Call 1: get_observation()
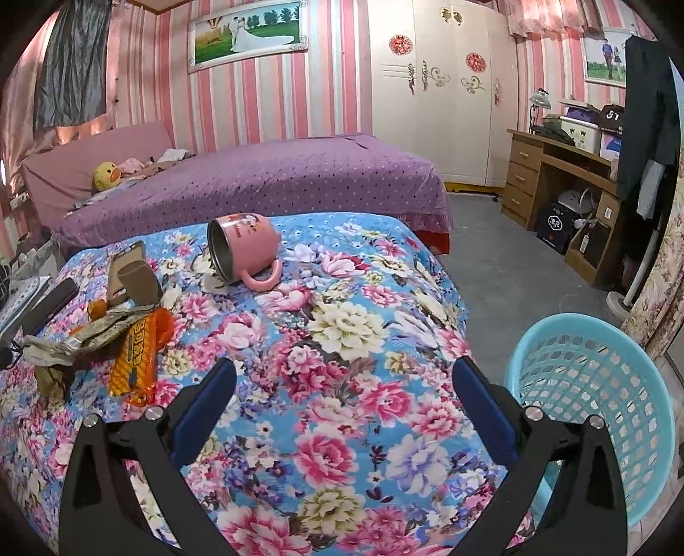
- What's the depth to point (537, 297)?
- I'd estimate 101.6 cm.
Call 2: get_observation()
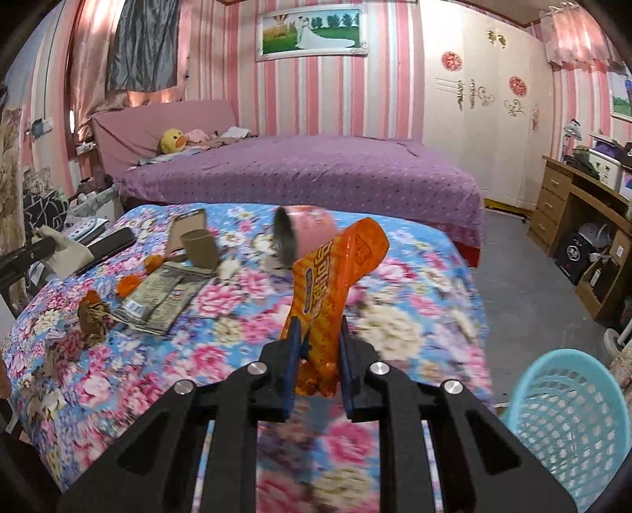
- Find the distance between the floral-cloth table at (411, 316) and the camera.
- 22.7 cm or so.
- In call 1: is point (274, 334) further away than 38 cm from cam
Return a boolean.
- false
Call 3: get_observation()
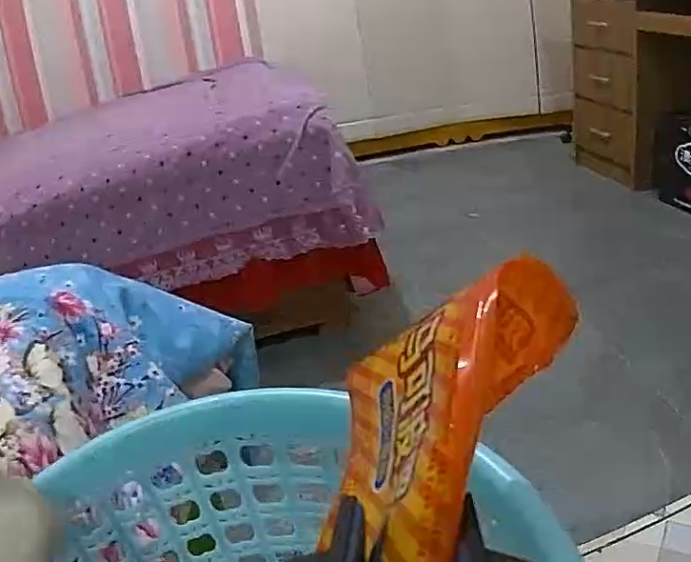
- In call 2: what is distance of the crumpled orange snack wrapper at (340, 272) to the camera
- 11.4 cm or so.
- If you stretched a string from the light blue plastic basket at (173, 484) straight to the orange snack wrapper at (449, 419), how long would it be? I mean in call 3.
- It comes to 20.7 cm.
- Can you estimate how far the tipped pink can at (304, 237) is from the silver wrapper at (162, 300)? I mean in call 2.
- ~18.9 cm
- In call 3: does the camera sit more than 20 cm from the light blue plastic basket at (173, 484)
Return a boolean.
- true
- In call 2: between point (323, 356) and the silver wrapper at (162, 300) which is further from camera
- Probably the silver wrapper at (162, 300).
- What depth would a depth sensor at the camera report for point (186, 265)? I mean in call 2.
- 32.7 cm from the camera.
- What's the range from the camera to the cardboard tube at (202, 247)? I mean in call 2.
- The depth is 28.8 cm.
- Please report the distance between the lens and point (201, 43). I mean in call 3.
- 274.4 cm from the camera.
